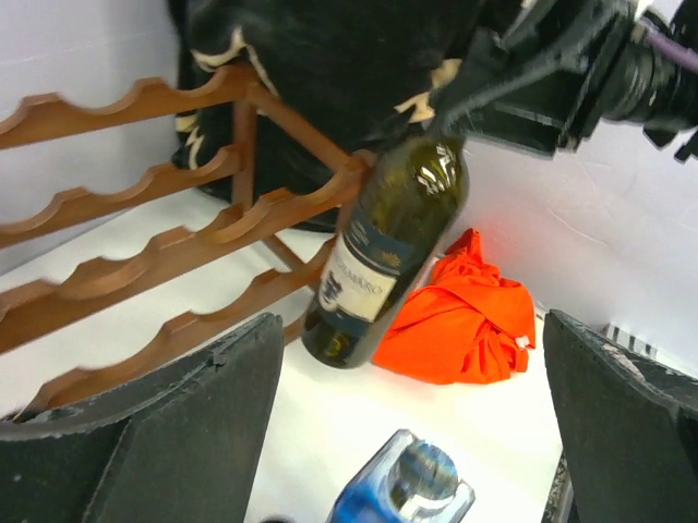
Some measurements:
**Question:** Distance, please: fingertips to the green wine bottle at pixel x=414, y=193. Report lengths in centimeters. A rough figure will do.
**Answer:** 19 centimetres.

**Question:** distance from fingertips to the blue bottle at pixel x=405, y=489 in centimeters? A rough figure will do.
**Answer:** 12 centimetres.

